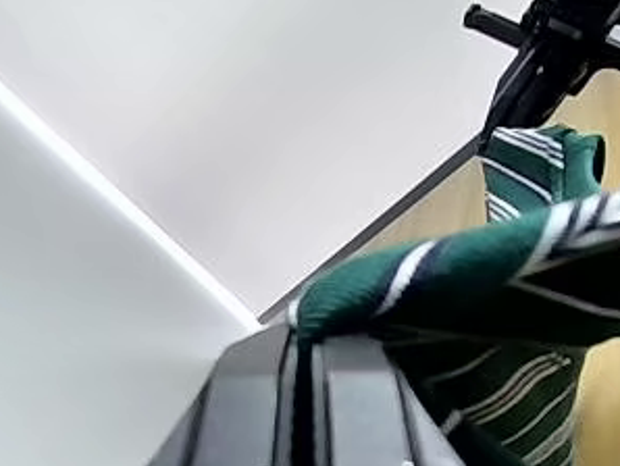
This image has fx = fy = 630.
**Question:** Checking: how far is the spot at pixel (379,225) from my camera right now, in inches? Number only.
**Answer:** 40.5

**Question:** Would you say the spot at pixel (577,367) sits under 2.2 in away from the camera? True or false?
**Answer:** False.

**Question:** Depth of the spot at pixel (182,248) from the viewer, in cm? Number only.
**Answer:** 115.0

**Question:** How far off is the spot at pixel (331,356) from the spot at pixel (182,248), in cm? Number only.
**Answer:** 109.3

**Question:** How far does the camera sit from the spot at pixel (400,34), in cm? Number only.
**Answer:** 90.3

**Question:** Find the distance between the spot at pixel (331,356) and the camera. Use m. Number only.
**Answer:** 0.083

